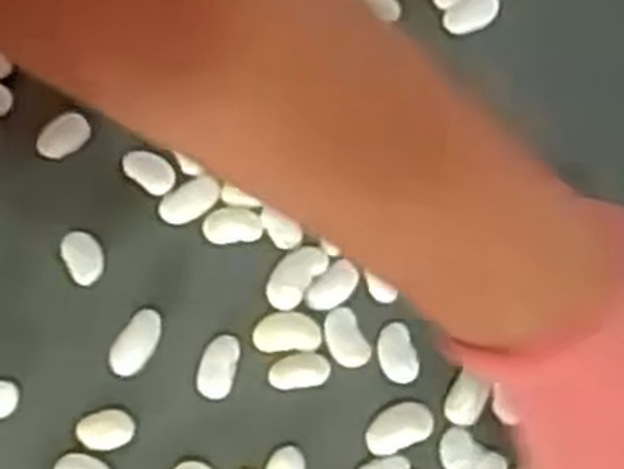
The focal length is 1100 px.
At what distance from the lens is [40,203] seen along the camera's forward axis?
0.397 meters

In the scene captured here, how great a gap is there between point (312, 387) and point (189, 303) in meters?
0.052

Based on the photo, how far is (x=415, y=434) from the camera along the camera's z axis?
369mm

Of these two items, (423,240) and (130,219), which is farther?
(130,219)

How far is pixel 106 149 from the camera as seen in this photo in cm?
40.0

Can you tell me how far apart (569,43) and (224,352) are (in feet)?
0.557

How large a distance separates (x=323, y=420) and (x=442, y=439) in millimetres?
40

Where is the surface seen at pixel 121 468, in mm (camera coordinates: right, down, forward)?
(-63, 77, 376)

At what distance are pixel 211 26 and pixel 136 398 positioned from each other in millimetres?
150

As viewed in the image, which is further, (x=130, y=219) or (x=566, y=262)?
(x=130, y=219)

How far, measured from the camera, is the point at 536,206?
0.279 meters

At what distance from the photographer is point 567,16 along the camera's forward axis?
0.405 meters

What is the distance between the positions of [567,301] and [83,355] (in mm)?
179

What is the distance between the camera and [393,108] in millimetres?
284

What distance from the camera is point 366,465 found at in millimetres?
369

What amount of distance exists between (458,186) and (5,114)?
19.7 cm

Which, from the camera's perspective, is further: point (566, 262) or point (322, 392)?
point (322, 392)

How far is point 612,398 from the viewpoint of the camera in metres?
0.300

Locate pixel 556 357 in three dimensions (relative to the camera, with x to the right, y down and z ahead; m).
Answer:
(0.065, 0.033, 0.293)

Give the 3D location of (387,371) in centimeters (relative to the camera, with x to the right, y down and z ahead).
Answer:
(2.6, 4.6, 37.5)

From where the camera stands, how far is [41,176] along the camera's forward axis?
399 millimetres
